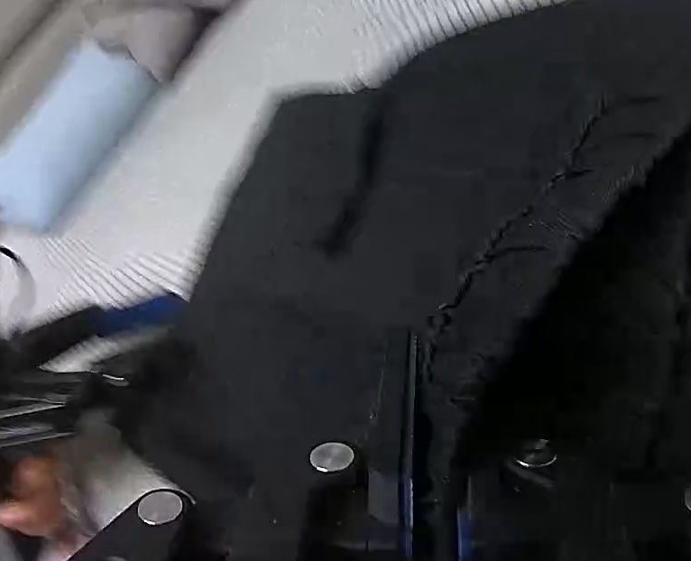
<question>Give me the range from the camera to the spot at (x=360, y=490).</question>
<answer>approximately 3.2 in</answer>
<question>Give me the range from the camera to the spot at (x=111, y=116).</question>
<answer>approximately 32.1 in</answer>
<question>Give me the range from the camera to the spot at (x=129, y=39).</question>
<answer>approximately 31.8 in</answer>
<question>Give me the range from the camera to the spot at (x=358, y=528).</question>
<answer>approximately 3.0 in</answer>
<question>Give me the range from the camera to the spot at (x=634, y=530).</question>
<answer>approximately 2.4 in</answer>
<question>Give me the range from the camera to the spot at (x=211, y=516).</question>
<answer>approximately 3.0 in</answer>
